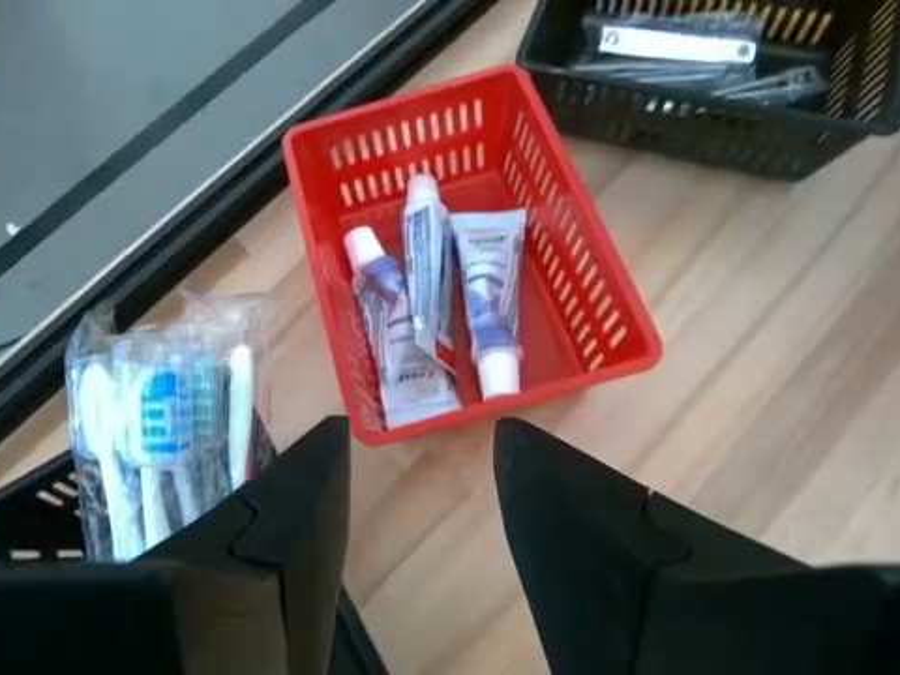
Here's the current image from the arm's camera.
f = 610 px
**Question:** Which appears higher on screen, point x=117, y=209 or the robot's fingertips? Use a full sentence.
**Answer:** Point x=117, y=209 is higher in the shot.

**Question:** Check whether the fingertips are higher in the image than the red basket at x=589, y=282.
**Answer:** No.

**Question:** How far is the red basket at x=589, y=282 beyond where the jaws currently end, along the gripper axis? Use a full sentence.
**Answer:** The red basket at x=589, y=282 lies ahead of the gripper tips, along the gripper axis, by 14.0 centimeters.

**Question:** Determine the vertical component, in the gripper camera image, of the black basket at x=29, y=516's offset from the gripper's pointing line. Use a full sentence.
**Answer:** The TCP, moving up or down in the tool frame to center on the black basket at x=29, y=516, needs to go 8.8 centimeters down.

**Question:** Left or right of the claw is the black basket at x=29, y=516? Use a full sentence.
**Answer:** For alignment with the black basket at x=29, y=516, the direction of travel is left.

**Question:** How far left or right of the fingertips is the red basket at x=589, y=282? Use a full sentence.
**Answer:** Laterally, the red basket at x=589, y=282 lies away from the gripper tips by 7.7 centimeters to the right.

